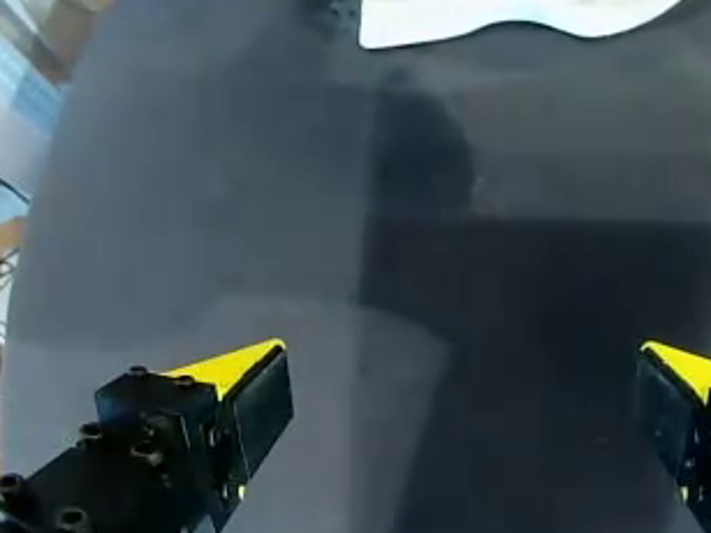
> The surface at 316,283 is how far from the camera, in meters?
0.284
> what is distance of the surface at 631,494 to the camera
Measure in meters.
0.221
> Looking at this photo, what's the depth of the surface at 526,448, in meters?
0.241
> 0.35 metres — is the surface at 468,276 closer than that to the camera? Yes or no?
Yes
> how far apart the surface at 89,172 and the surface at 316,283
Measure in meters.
0.210
